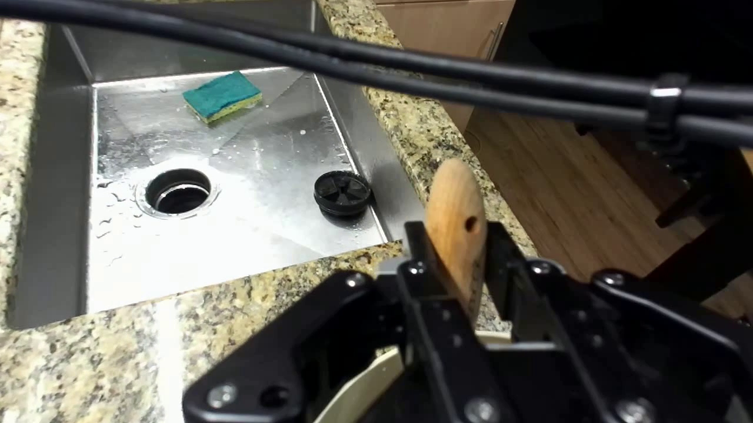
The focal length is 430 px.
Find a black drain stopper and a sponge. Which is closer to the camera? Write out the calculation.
Black drain stopper: at (341, 187), depth ≈ 64.9 cm
Sponge: at (228, 93), depth ≈ 74.4 cm
Comparison: 64.9 < 74.4
Closer: black drain stopper
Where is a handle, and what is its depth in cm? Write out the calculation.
Pixel: (456, 216)
Edge pixels: (429, 237), (485, 240)
Apparent span = √((485 - 429)² + (240 - 237)²) = 56 px
True span ≈ 2.0 cm
Distance = focal length × true span / apparent span = 430 × 2.0 / 56 = 15.4 cm
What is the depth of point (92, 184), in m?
0.612
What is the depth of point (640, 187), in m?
1.805
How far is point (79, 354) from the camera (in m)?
0.335
